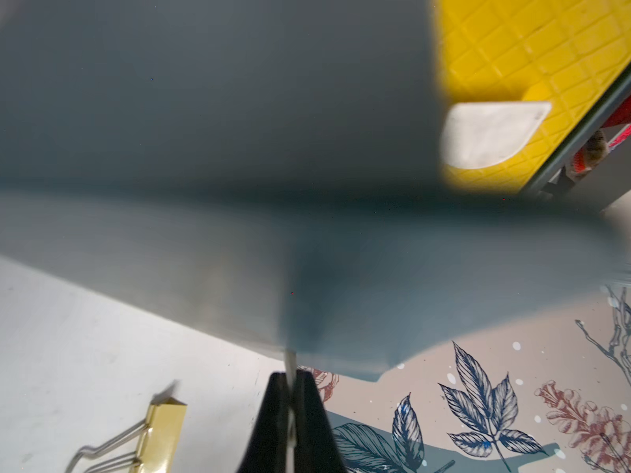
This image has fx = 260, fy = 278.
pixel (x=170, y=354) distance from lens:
21.2 cm
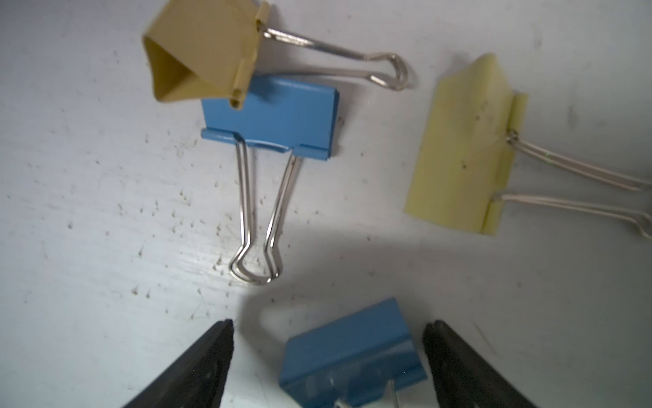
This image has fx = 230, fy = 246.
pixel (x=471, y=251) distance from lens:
9.3 cm
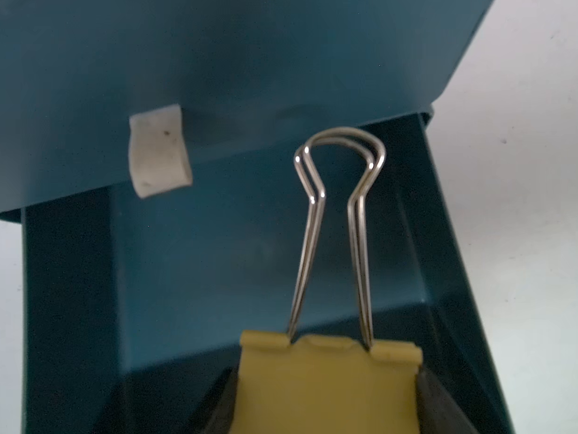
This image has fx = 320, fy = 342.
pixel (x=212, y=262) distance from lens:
20.0 cm
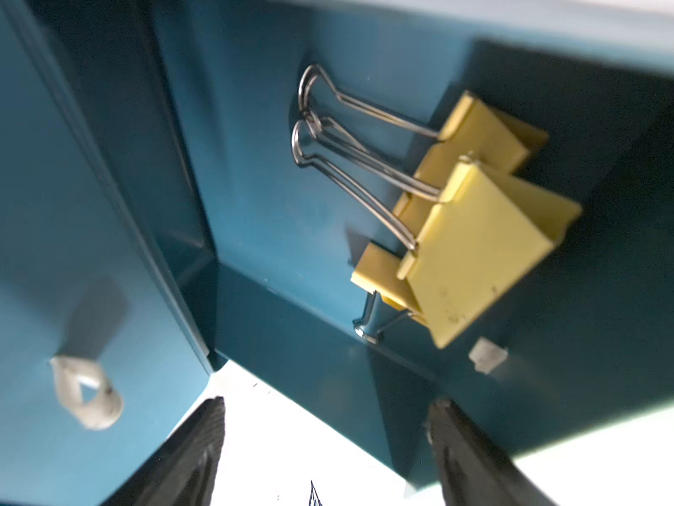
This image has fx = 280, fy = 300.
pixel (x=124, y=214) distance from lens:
8.4 cm
